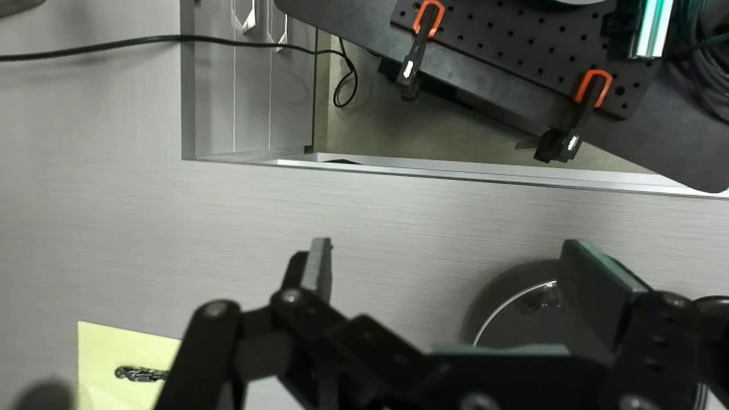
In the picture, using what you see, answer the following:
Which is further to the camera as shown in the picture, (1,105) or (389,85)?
(389,85)

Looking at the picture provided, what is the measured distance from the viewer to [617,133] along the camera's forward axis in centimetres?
50.0

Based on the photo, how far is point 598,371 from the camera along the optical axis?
92 millimetres

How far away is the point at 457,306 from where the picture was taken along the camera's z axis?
1.959 ft

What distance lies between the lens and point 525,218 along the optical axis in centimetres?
55.9

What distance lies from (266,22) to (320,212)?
24.89 inches

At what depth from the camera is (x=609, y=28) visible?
18.58 inches

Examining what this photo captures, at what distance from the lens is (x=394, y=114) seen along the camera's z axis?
1.592 metres

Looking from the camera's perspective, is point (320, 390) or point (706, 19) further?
point (706, 19)

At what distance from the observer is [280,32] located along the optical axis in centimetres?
112.3

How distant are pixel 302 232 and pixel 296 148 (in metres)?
0.840

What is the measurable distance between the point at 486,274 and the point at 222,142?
547 millimetres

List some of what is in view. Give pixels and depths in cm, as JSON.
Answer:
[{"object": "counter", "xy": [371, 211], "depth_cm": 60.0}]

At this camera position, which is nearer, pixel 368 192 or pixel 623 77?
pixel 623 77

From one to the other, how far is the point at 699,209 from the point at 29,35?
3.288 ft

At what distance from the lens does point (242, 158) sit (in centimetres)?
89.2

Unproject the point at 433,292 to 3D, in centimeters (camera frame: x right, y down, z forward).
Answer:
(9.6, 12.3, 60.0)

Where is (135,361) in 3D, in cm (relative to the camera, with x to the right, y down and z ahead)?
(-39.6, 26.6, 71.8)
